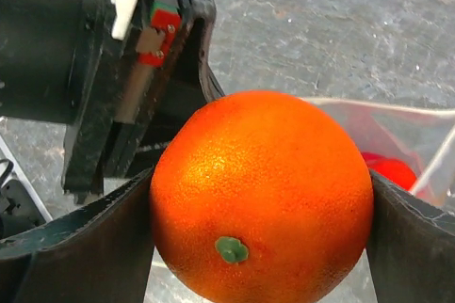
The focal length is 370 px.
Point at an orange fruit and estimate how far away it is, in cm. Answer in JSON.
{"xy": [261, 196], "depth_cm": 10.5}
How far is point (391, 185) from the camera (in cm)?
12.2
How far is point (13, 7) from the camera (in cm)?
11.4
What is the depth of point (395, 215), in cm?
10.7
